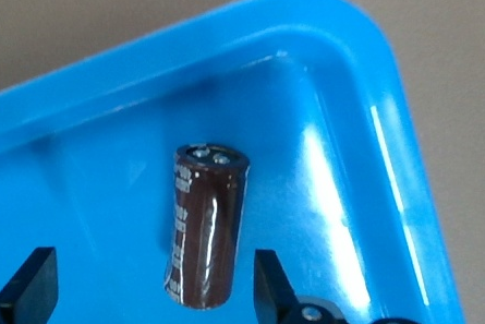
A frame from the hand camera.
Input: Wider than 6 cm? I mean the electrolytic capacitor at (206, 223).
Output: No.
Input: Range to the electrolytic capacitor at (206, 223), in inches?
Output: 6
